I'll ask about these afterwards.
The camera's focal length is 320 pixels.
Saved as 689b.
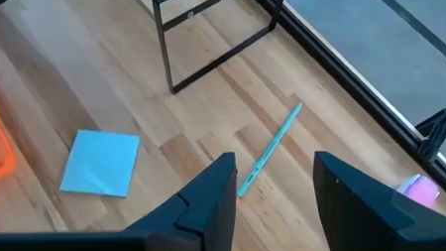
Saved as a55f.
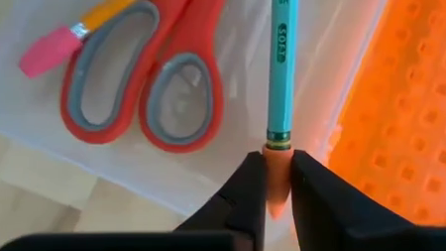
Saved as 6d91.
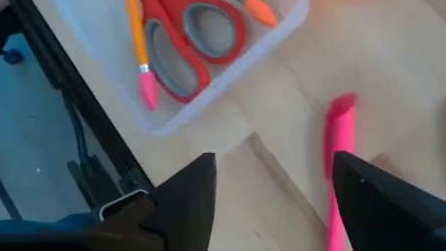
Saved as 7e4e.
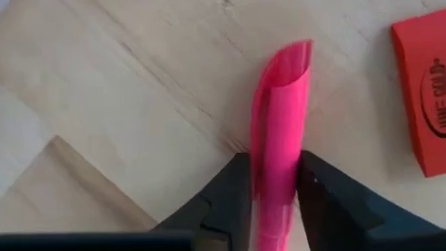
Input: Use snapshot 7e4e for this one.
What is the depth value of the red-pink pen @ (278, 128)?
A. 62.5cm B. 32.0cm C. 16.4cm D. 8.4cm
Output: D
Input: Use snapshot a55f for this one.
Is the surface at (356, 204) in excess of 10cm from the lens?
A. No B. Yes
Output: A
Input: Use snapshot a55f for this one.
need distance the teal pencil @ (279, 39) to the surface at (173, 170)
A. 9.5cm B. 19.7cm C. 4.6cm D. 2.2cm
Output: A
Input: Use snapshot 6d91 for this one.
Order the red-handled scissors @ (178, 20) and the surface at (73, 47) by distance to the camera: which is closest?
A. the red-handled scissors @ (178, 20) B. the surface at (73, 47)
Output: A
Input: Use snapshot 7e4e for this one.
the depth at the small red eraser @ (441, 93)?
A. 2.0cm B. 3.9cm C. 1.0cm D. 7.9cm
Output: D
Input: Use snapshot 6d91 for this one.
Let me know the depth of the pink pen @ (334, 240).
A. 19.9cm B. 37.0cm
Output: A
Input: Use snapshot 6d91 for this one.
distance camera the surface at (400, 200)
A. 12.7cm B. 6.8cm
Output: B
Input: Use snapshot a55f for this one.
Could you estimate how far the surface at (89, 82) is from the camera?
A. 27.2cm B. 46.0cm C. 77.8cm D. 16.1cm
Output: D
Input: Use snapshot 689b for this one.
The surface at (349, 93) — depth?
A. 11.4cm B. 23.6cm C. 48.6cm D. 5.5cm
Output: C
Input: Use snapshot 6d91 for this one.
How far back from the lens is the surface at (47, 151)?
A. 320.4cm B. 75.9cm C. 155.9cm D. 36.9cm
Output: C
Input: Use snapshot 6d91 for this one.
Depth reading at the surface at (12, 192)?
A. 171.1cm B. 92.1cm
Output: A
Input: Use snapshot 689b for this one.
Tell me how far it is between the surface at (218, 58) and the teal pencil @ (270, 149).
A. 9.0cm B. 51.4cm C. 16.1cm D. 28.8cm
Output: C
